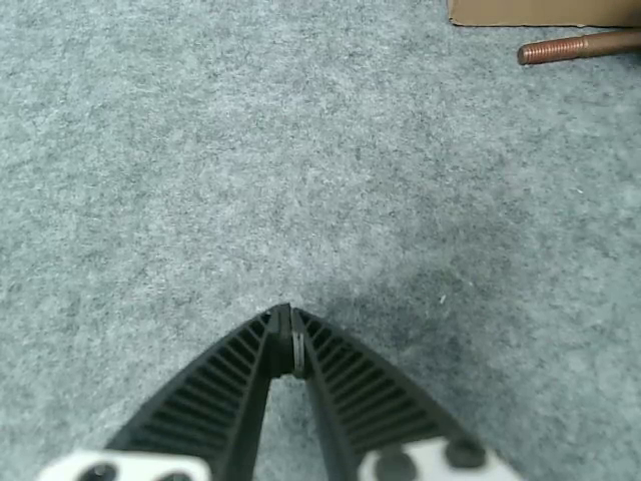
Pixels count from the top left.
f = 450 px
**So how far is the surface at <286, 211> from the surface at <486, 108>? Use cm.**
10.8 cm

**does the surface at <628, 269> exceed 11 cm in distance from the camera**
yes

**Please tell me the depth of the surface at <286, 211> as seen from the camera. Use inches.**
7.6 in

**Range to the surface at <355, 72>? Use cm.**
22.6 cm

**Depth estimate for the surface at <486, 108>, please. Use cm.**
21.4 cm

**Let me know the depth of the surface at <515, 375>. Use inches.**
6.4 in

